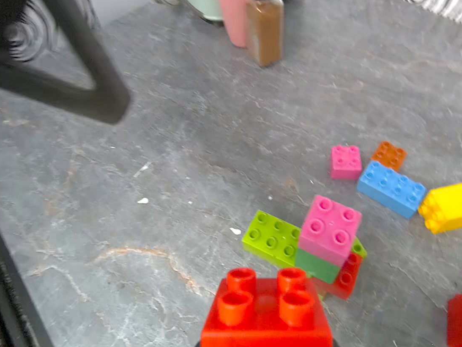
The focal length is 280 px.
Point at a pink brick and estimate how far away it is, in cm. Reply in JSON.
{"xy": [333, 220], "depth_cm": 18.3}
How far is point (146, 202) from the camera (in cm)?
33.1
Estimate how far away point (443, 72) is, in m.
0.424
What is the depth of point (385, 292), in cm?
27.0
